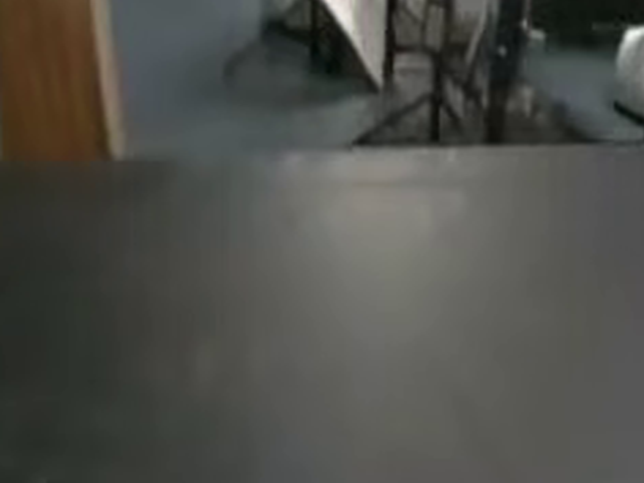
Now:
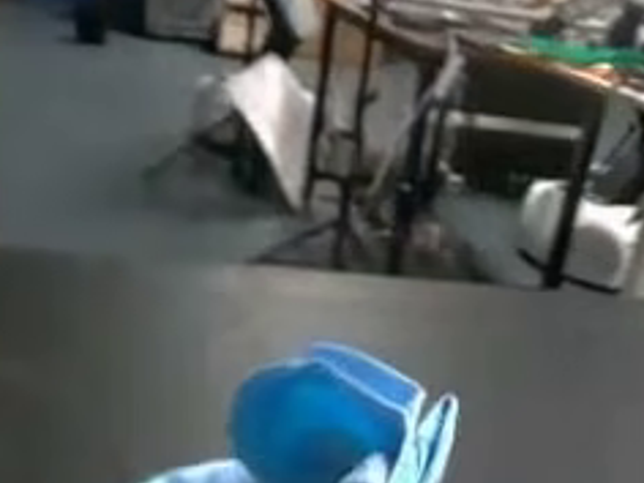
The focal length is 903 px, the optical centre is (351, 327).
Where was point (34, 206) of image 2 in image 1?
[122, 112]
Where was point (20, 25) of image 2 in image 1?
out of view
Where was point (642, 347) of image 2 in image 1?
out of view
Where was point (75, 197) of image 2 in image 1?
[160, 100]
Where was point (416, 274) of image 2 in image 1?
[510, 141]
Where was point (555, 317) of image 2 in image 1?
out of view
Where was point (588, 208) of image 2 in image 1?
out of view
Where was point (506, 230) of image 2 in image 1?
[600, 85]
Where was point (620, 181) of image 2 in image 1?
out of view
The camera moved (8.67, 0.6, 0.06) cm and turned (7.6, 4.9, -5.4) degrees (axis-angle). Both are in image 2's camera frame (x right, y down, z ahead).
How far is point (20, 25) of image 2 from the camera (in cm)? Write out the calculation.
In image 1: out of view, so can't triangulate
Estimated depth ~ 567.6 cm
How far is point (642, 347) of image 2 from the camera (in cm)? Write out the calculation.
In image 1: out of view, so can't triangulate
Estimated depth ~ 59.9 cm
